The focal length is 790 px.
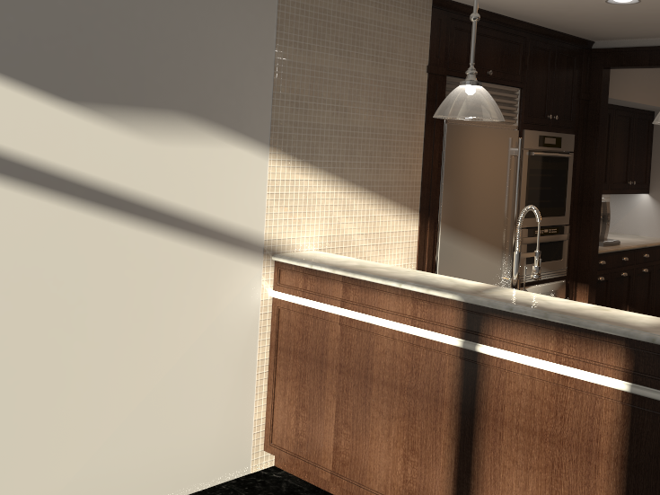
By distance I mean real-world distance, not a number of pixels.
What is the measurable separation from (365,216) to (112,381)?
1702 mm

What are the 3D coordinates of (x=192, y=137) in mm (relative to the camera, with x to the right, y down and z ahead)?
(-621, -498, 3545)

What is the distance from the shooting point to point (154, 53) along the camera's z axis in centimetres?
333

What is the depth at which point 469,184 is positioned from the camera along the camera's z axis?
17.0 feet

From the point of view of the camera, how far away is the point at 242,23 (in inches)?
144

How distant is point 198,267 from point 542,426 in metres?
1.63

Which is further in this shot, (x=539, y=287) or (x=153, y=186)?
(x=539, y=287)

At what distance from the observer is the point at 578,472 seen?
2.97 metres

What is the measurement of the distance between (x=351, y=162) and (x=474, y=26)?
45.5 inches

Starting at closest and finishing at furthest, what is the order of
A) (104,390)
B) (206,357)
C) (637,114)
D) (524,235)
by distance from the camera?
(104,390)
(206,357)
(524,235)
(637,114)

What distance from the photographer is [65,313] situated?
3225mm

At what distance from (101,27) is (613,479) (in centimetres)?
257

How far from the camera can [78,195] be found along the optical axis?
3.18 m

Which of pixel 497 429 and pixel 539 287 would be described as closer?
pixel 497 429

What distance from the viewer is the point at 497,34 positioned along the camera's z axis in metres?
5.21

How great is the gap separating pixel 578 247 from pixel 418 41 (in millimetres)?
2602

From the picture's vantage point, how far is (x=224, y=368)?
12.7ft

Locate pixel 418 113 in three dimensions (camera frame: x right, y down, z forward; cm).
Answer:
(53, -80, 470)

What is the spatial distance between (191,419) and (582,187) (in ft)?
12.8

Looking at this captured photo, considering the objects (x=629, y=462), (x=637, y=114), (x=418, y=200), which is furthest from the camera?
(x=637, y=114)

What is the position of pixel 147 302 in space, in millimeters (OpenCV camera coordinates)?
(-796, 236, 3505)

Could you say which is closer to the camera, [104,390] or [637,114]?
[104,390]

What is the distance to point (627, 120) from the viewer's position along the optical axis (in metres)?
7.44
